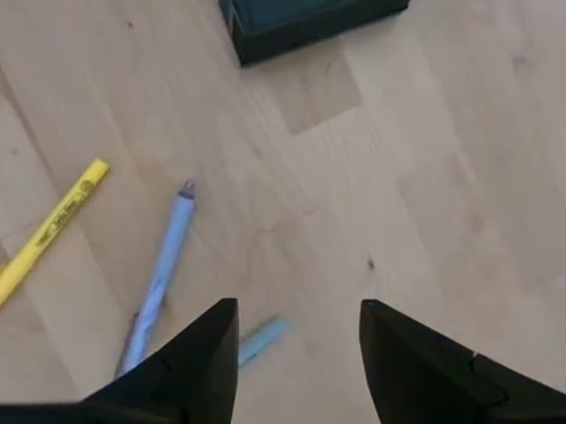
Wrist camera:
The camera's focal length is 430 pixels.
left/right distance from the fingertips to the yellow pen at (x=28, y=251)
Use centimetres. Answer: Left by 14.4 cm
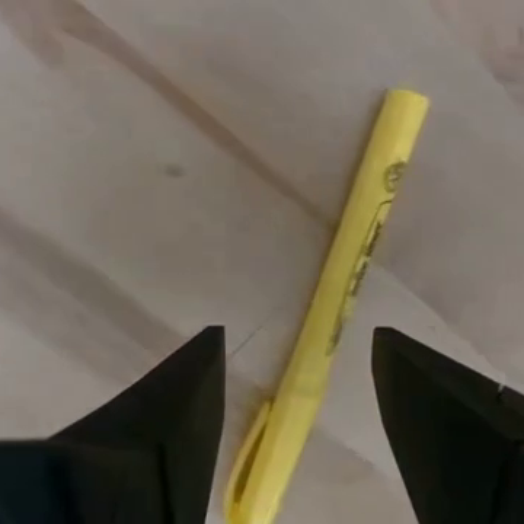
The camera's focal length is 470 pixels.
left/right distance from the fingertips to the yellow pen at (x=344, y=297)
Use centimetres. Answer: Right by 1.2 cm
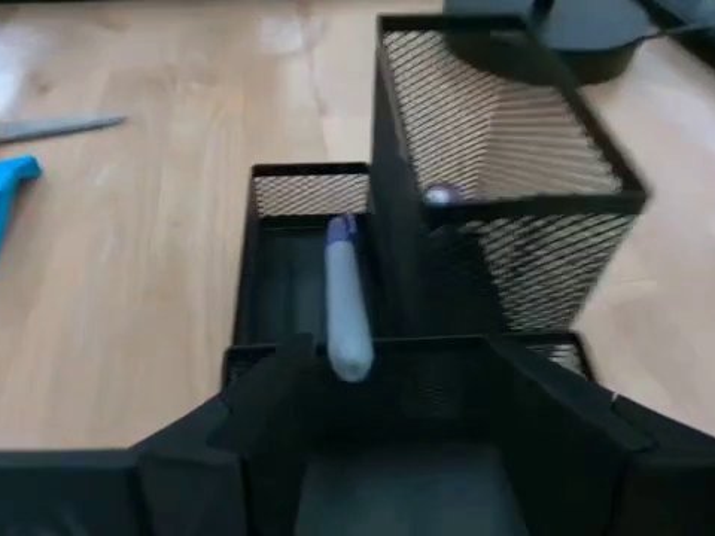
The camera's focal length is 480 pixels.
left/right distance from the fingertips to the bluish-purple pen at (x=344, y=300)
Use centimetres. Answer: Left by 1.2 cm
